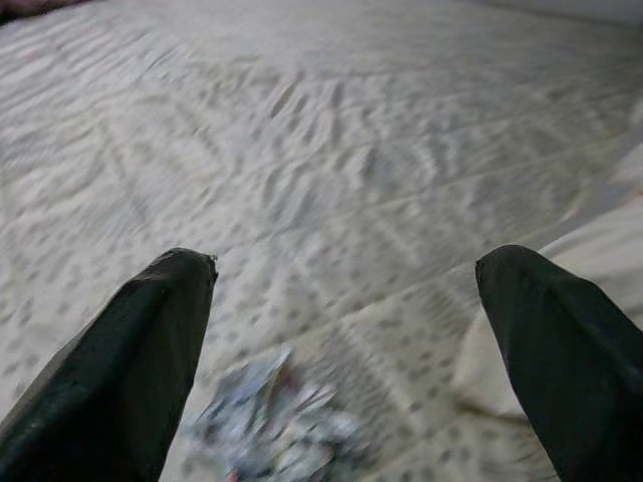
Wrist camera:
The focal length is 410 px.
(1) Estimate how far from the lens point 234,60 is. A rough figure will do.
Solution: 63cm.
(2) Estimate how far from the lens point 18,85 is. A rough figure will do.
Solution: 51cm.
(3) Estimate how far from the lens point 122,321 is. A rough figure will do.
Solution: 6cm.
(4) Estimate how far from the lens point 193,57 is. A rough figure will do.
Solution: 62cm.
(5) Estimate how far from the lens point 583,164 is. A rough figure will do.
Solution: 52cm.
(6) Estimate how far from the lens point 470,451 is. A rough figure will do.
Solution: 24cm.
